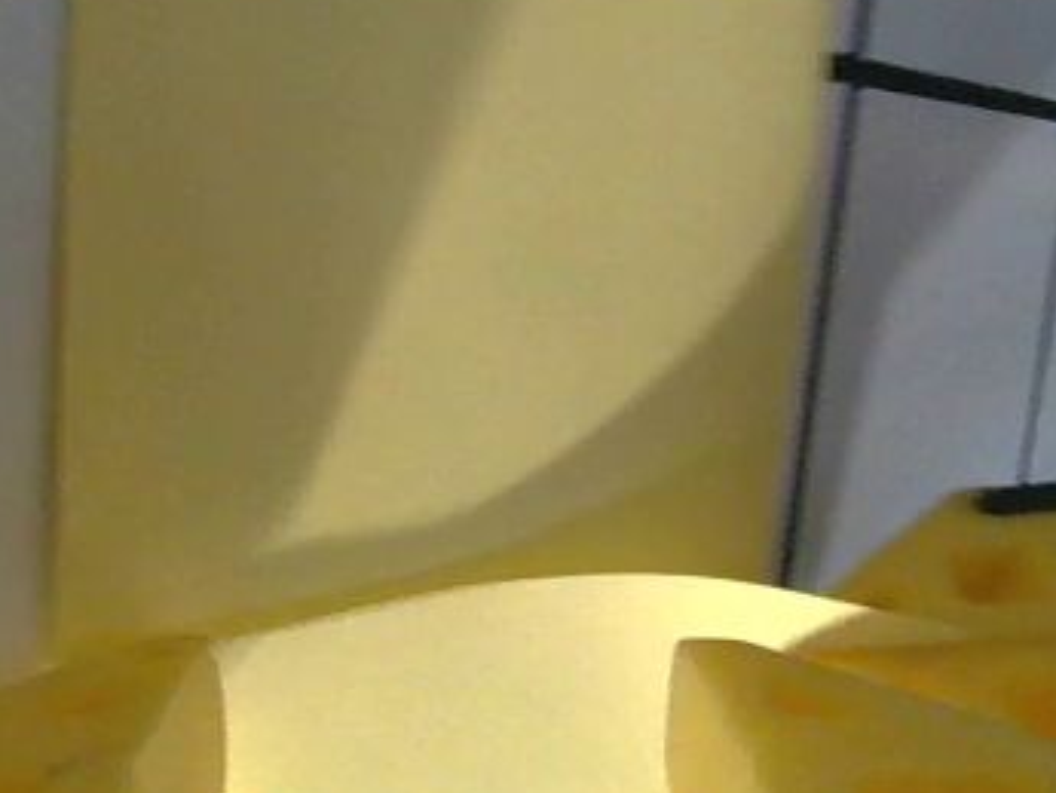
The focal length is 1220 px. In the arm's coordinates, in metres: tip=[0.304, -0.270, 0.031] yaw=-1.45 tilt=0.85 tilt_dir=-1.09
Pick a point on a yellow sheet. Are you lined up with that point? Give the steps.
Yellow sheet: pixel (430, 124)
Going straight down, the gripper lands at: (269, 607)
Error right in the picture ≈ 0.019 m
Error up in the picture ≈ 0.042 m
Picture right, in the arm's axes = (cos(yaw), sin(yaw)) = (cos(-1.45), sin(-1.45)) = (0.121, -0.993)
Picture up, in the arm's axes = (-sin(yaw), cos(yaw)) = (0.993, 0.121)
Move = error right × picture right + error up × picture up = 0.019 × (0.121, -0.993) + 0.042 × (0.993, 0.121) = (0.044, -0.014) m
Goal = tip + move = (0.304, -0.270) + (0.044, -0.014) = (0.348, -0.284) m
Length of the move = √(0.044² + (-0.014)²) = 0.046 m
Lined up (within 0.02 m)? 0.046 ≥ 0.02, so no
